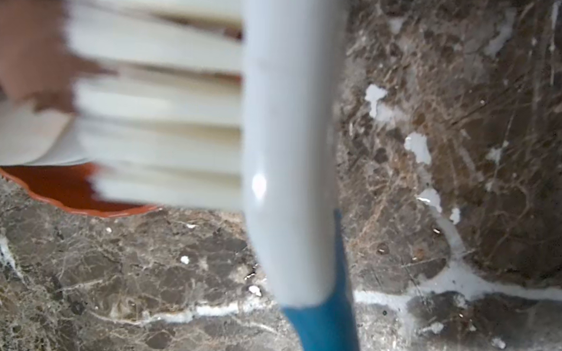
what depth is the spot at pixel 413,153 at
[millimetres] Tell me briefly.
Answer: About 150mm from the camera.
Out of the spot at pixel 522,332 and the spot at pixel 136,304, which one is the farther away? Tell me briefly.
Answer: The spot at pixel 136,304, by depth.
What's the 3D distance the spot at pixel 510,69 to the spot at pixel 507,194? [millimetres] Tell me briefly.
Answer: Estimated: 41mm.
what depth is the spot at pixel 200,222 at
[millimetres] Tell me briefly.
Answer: Depth: 193mm.
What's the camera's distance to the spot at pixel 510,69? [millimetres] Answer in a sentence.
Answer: It's roughly 135mm from the lens.
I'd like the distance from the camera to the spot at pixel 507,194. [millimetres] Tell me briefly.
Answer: Maybe 134mm.
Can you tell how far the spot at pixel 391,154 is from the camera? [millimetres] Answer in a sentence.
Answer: The spot at pixel 391,154 sits about 153mm away.
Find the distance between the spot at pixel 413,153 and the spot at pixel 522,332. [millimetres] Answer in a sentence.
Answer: The distance is about 75mm.
